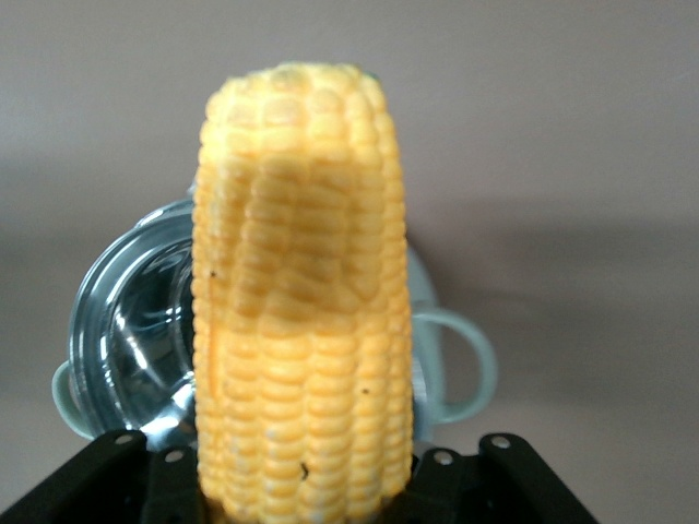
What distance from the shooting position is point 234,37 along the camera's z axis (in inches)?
13.45

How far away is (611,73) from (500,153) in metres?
0.089

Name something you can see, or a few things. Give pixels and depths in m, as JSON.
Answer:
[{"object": "yellow-orange husk-free corn cob", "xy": [304, 329], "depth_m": 0.087}]

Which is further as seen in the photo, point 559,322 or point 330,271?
point 559,322

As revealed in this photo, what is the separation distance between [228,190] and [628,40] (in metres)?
0.328

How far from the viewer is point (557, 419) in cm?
36.8

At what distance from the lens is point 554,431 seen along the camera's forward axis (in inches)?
14.63

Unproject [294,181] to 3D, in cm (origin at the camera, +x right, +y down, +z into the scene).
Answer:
(-1.2, -1.6, 8.5)

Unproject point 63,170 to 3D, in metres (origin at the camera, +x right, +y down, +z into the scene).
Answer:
(-0.279, -0.090, 0.405)

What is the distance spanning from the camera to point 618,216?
1.044 feet

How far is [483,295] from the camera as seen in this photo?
0.353 meters

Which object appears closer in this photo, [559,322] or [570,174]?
[570,174]

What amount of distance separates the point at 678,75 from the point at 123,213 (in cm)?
46.7

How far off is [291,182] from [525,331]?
321 mm

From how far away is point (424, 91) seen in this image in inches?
12.73

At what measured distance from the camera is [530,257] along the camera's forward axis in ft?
1.110

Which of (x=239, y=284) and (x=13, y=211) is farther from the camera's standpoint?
(x=13, y=211)

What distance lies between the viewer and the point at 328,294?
0.287ft
